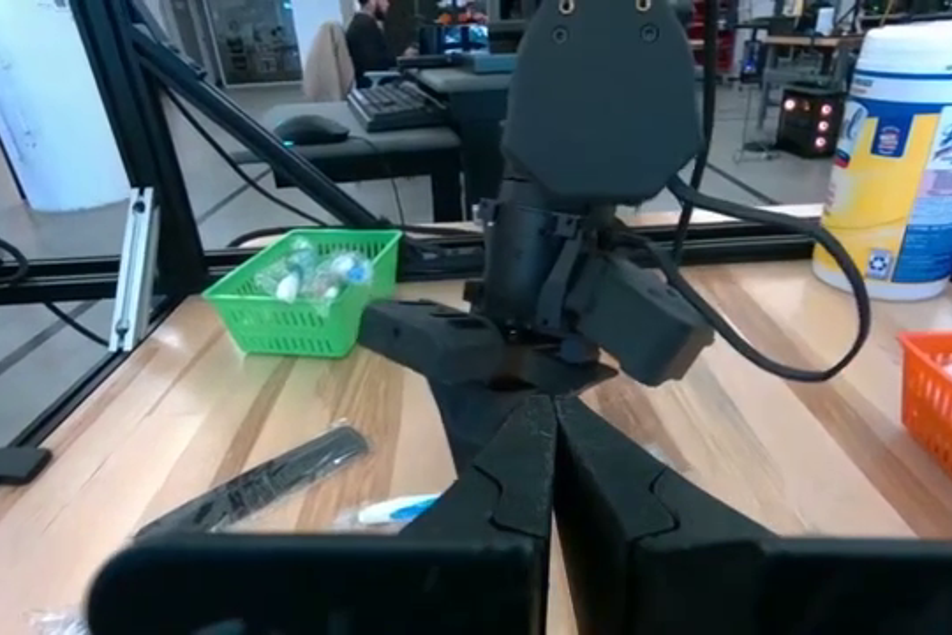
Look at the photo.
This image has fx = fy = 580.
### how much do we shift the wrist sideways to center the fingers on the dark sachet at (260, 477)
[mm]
left: 149 millimeters

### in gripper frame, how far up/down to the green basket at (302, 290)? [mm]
down: 70 millimeters

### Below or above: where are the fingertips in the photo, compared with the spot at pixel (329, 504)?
above

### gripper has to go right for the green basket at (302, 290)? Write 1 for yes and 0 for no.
0

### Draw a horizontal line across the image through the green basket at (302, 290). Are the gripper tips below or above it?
below

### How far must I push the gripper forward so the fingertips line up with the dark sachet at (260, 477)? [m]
0.183 meters

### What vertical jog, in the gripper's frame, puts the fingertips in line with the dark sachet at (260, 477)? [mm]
down: 146 millimeters

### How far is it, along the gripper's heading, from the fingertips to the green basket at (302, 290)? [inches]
11.9 inches

